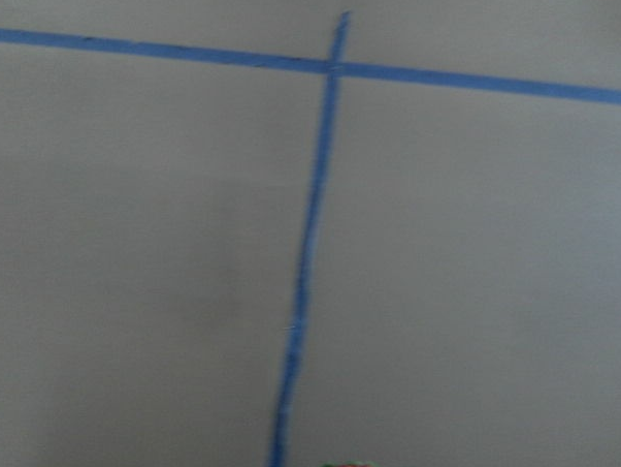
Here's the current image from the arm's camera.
the depth at point x=185, y=273 in m?
0.295 meters
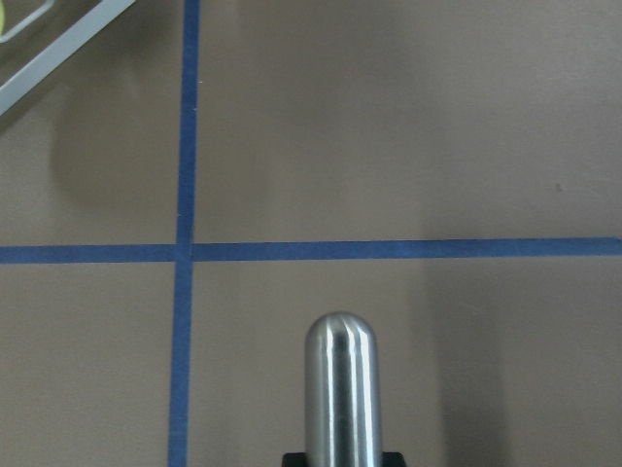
the depth at point x=478, y=394 in m?
0.226 meters
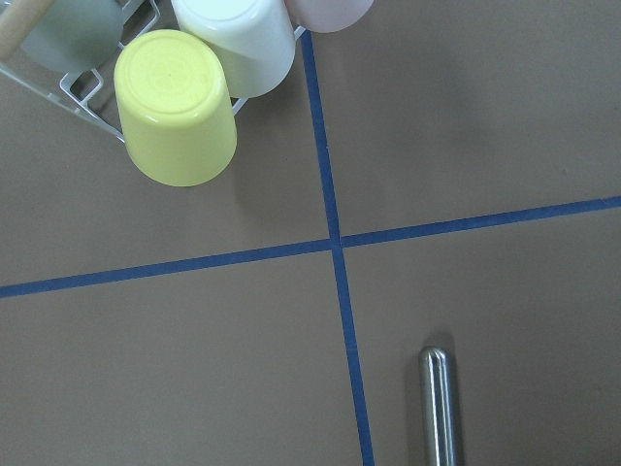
the depth at point x=387, y=191 in m?
0.390 meters
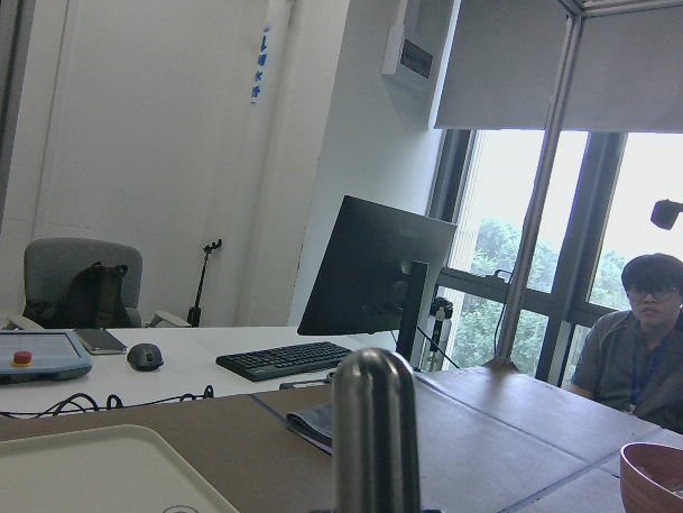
the depth at point x=53, y=287 in m?
1.835 meters
